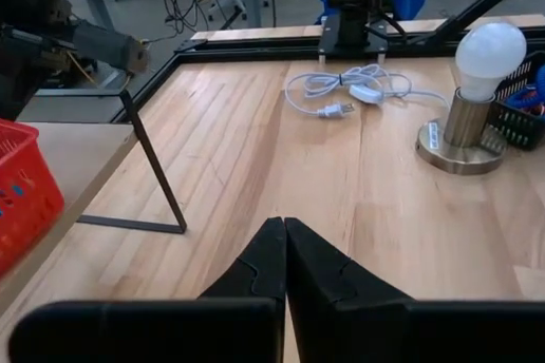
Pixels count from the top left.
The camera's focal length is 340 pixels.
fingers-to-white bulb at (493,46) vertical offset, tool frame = up by 6.2 cm
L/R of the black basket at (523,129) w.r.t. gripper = right
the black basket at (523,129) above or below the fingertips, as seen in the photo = above
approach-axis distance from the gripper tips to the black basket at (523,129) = 29.6 cm
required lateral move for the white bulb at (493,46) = right
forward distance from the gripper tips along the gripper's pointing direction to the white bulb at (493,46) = 25.7 cm
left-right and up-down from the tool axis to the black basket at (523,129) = right by 30.5 cm, then down by 2.8 cm
